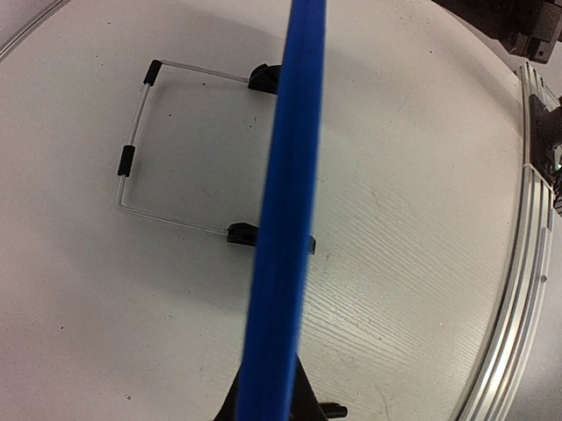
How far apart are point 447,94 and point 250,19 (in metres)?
0.294

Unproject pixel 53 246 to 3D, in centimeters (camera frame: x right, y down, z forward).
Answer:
(-19.4, 3.6, 21.3)

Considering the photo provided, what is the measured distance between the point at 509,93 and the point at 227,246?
58.3 centimetres

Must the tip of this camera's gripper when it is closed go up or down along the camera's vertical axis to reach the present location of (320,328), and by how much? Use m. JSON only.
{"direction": "down", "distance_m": 0.056}

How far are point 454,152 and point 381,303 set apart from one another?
0.222 meters

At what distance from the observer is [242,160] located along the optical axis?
0.270 m

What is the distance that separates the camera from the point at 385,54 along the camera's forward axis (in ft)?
1.168

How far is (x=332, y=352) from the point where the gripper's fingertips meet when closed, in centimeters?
17.5

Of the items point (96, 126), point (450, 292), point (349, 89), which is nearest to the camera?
point (96, 126)

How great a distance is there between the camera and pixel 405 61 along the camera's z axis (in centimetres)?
36.2

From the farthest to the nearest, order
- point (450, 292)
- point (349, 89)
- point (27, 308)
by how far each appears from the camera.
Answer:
point (349, 89) → point (450, 292) → point (27, 308)

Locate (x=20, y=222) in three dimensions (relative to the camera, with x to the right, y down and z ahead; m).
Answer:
(-0.236, 0.016, 0.209)

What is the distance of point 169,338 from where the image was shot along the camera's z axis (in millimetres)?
217

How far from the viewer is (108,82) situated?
263 millimetres

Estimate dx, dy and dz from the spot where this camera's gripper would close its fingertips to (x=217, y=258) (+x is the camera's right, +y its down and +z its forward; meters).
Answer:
(-0.047, -0.008, 0.149)

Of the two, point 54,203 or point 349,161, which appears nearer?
point 54,203

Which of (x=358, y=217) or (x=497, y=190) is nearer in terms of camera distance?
(x=358, y=217)

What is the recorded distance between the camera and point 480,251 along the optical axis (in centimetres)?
30.6

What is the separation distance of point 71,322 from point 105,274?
5.5 cm

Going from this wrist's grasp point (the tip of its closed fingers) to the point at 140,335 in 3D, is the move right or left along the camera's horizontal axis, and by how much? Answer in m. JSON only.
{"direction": "left", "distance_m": 0.109}

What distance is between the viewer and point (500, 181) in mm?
347

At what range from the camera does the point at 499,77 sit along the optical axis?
429mm

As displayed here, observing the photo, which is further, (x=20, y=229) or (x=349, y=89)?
(x=349, y=89)

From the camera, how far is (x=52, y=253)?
8.30 inches

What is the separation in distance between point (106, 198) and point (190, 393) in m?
0.182

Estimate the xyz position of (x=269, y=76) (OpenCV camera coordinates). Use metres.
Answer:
(-0.004, -0.130, 0.284)

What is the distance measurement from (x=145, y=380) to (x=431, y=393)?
0.938ft
